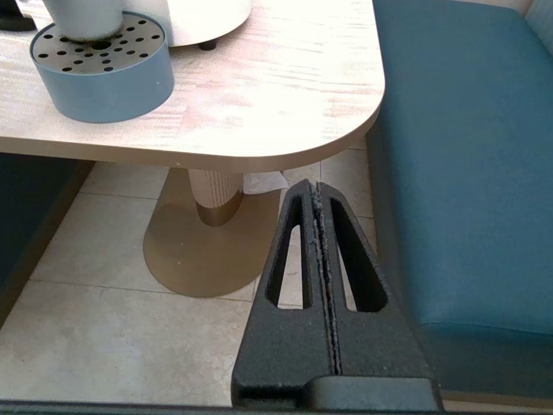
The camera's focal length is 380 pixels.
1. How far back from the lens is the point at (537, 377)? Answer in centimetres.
~69.4 centimetres.
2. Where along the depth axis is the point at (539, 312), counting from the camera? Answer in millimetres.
~571 millimetres.
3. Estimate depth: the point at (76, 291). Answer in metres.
~1.008 metres.
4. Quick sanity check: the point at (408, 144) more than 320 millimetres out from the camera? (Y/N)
Y.
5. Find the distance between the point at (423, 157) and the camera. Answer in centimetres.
~76.4 centimetres.
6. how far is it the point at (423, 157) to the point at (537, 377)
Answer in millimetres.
~460 millimetres.
